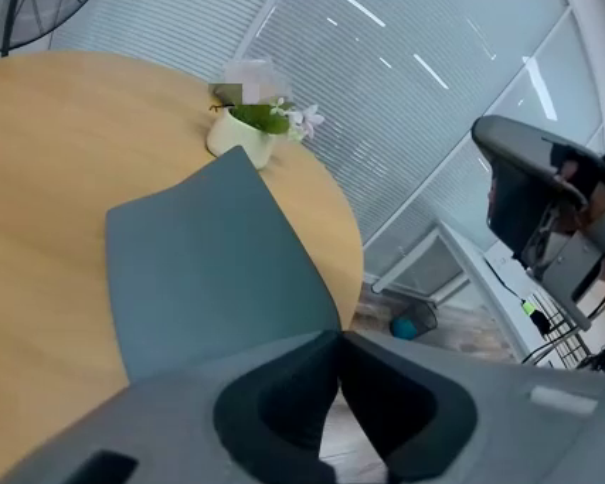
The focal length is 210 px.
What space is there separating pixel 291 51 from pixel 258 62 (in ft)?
1.899

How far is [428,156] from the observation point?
0.971 meters

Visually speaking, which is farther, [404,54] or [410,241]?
[410,241]

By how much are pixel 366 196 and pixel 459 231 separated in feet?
2.863

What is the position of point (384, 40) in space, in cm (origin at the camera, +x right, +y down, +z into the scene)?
(30.5, -82.8, 62.1)

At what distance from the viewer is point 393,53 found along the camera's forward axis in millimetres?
653

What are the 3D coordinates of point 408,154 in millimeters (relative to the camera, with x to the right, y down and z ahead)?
(544, -456, 972)

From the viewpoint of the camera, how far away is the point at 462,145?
0.907 meters

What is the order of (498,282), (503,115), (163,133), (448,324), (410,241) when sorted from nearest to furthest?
(163,133) → (503,115) → (498,282) → (410,241) → (448,324)

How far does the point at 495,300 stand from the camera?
0.732 meters

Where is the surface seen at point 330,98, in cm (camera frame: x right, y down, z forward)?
(10.6, -61.8, 80.2)

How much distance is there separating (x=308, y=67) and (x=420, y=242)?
1.270 metres

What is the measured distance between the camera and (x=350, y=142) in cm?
93.6

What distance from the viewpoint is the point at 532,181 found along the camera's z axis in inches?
4.21

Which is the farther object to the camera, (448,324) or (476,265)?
(448,324)

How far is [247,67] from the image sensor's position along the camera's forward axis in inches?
11.89

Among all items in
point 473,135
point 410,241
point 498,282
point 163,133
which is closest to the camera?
point 473,135

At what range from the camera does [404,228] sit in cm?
130.8

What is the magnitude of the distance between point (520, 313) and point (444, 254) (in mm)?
772

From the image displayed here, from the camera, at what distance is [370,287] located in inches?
66.31

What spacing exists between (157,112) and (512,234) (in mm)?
600

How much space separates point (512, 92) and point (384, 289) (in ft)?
5.589
